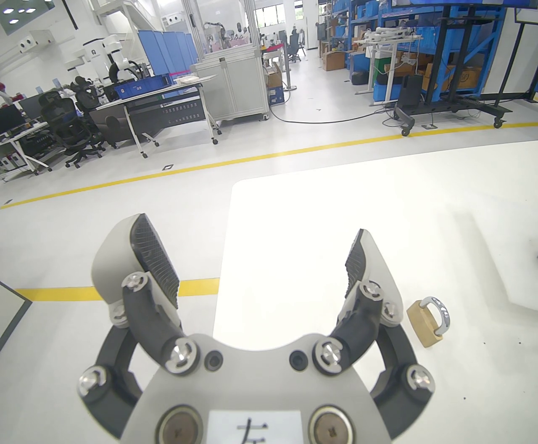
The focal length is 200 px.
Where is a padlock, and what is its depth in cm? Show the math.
Location: (426, 329)
Opposite edges: (421, 300), (440, 340)
Span in the image = sqrt((440 - 421)^2 + (340 - 300)^2) = 44 px
Actual span ≈ 4.4 cm
Distance = focal length * actual span / span in the image = 200 * 4.4 / 44 = 20.0 cm
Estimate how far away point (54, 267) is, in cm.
146.2
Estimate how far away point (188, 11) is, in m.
2.199
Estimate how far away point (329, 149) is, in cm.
196.3
